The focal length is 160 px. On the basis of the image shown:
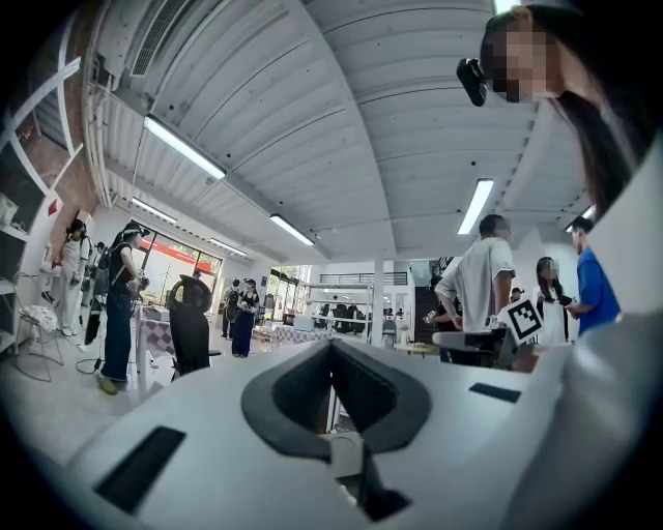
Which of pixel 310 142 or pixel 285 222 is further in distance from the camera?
pixel 285 222

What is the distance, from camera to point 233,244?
4218 millimetres

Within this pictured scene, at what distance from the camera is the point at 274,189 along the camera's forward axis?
7.772ft

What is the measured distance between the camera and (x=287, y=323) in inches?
121.19

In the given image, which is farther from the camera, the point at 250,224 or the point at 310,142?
the point at 250,224

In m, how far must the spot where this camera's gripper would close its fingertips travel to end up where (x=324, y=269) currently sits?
5.056

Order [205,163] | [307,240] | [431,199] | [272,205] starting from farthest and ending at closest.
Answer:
[307,240]
[272,205]
[431,199]
[205,163]

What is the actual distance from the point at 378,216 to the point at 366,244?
115.5cm

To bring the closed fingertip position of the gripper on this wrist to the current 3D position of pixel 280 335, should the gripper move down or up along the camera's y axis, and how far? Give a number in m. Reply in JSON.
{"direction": "down", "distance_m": 1.213}

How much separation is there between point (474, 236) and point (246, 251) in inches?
245.25

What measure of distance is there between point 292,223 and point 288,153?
66.85 inches

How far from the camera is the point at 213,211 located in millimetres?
2974

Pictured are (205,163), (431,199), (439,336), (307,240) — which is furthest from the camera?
(307,240)

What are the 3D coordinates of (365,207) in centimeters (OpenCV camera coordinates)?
(61.2, -99.1, 261.8)

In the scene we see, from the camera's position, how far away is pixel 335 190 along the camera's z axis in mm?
2313

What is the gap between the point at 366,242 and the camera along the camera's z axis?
3.787 m

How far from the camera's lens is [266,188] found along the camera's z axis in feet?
7.700

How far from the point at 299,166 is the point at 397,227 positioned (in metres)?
2.204

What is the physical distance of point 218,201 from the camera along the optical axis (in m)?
2.636

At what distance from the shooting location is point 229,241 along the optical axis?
4052mm

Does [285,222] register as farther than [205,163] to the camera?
Yes

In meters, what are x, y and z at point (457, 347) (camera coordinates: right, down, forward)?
(0.213, 0.140, 0.202)

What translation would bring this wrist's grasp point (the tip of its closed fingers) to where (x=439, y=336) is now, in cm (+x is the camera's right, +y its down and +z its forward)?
(18.6, 7.6, 11.9)

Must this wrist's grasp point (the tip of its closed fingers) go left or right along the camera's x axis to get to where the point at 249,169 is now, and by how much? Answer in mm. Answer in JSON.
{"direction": "left", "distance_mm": 1196}

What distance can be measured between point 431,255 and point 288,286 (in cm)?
438.0

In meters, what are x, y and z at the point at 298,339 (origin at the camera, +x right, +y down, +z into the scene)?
(-0.501, 1.205, 2.339)

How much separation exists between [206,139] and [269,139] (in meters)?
0.900
